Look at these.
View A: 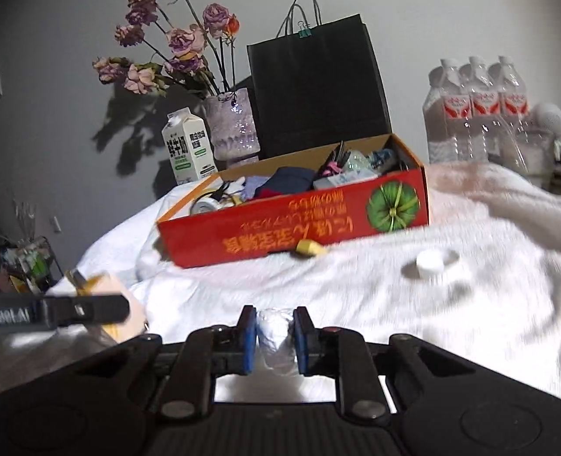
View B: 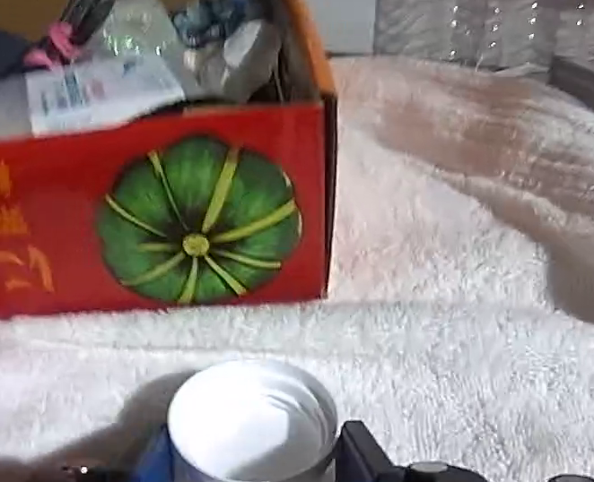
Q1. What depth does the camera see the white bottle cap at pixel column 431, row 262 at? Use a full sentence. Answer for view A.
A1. Along the camera's viewing axis, the white bottle cap at pixel column 431, row 262 is 26.7 centimetres out.

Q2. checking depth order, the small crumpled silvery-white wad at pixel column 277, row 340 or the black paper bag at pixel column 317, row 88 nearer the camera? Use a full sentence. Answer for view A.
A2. For the small crumpled silvery-white wad at pixel column 277, row 340 versus the black paper bag at pixel column 317, row 88, closer to the camera is the small crumpled silvery-white wad.

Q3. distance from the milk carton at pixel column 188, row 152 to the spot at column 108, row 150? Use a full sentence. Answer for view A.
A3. The straight-line distance between the milk carton at pixel column 188, row 152 and the spot at column 108, row 150 is 54.6 centimetres.

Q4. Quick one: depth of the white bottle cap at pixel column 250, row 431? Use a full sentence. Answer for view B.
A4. The white bottle cap at pixel column 250, row 431 lies at roughly 14.3 centimetres from the camera.

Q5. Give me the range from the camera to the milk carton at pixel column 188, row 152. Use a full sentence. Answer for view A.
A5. The milk carton at pixel column 188, row 152 lies at roughly 66.0 centimetres from the camera.

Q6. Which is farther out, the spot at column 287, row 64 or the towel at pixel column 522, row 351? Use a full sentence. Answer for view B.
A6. Comparing the spot at column 287, row 64 with the towel at pixel column 522, row 351, the object at greater depth is the spot at column 287, row 64.

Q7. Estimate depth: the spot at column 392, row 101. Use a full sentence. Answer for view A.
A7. The spot at column 392, row 101 sits 60.9 centimetres from the camera.

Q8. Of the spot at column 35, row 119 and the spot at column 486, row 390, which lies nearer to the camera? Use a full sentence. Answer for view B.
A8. In the depth comparison of the spot at column 35, row 119 and the spot at column 486, row 390, the closer one is the spot at column 486, row 390.

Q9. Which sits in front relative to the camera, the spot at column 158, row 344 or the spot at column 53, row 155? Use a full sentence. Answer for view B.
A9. Of the spot at column 158, row 344 and the spot at column 53, row 155, the shallower in depth is the spot at column 53, row 155.

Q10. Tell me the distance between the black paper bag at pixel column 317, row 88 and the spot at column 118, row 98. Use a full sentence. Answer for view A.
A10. The real-world distance between the black paper bag at pixel column 317, row 88 and the spot at column 118, row 98 is approximately 69.7 centimetres.

